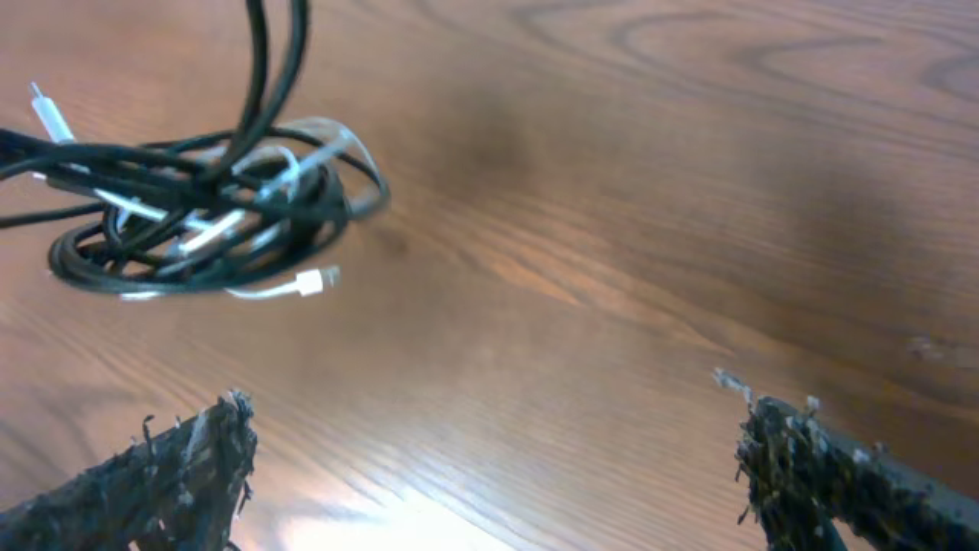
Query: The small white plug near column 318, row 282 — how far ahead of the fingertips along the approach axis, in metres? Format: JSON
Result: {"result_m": 0.289}
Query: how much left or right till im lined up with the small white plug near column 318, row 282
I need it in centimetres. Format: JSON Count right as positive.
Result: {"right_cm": -13.6}
